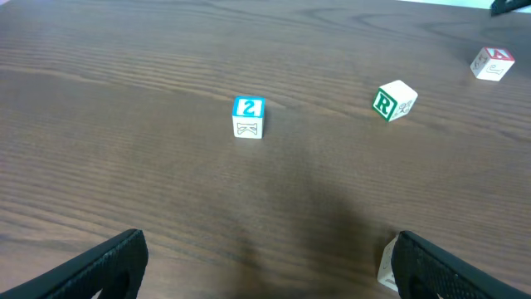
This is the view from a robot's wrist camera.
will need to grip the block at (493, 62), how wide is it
4.0 centimeters.

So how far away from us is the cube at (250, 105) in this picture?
26.4 centimeters.

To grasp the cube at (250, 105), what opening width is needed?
2.9 centimeters.

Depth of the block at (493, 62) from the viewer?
33.7 centimeters.

